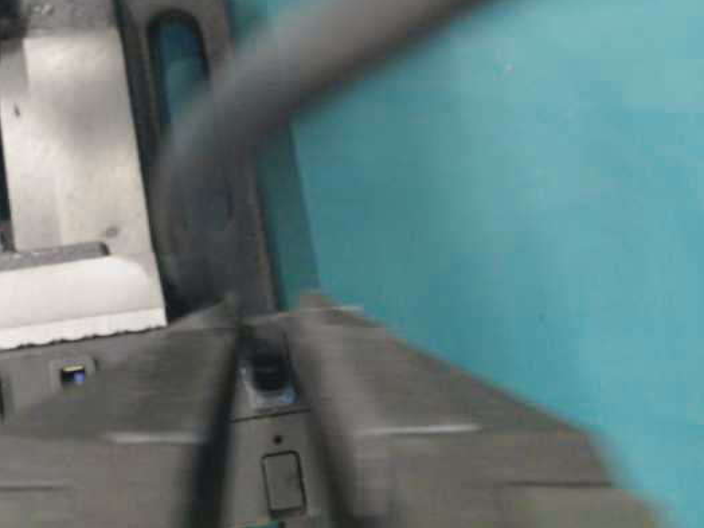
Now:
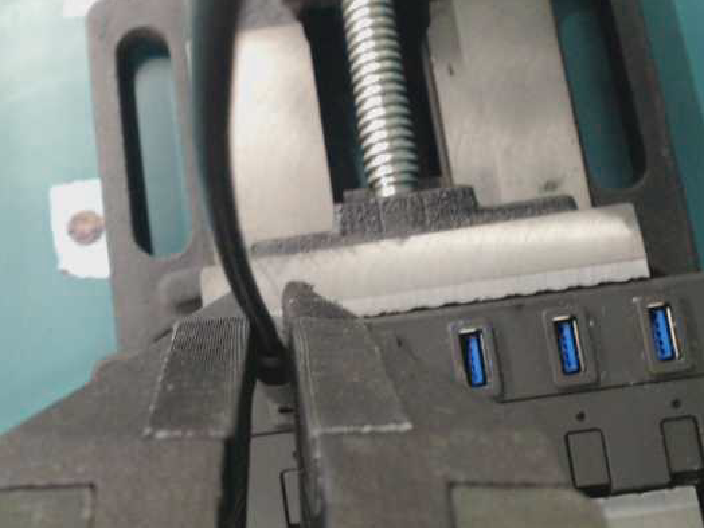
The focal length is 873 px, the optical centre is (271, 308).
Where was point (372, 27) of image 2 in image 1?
out of view
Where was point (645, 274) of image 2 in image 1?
[162, 323]
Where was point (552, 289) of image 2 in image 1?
[68, 339]
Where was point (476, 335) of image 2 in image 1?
out of view
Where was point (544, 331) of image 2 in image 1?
[51, 383]
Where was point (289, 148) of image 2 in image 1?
out of view
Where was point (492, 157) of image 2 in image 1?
[54, 201]
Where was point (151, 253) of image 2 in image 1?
out of view
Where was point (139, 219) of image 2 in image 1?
out of view
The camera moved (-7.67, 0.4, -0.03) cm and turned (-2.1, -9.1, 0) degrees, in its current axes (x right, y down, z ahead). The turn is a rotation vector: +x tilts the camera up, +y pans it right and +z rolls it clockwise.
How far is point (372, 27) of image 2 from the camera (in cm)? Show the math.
Match in image 1: out of view, so can't triangulate
Depth ≈ 21.9 cm
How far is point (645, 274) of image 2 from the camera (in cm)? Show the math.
Match in image 1: (162, 323)
Lens distortion: small
With the camera's turn undone = (162, 323) rotated by (2.1, 9.1, 0) degrees = (301, 291)
Parallax in x = 301 − 645 = -344 px
Pixels from centre = 301 − 271 = 30 px
Depth = (focal length × move right − pixels from centre × move ahead) / parallax = (873 × (-7.67) − 30 × (-0.03)) / (-344) = (-6695.91 − (-0.9)) / (-344) = -6695.01 / (-344) = 19.5 cm
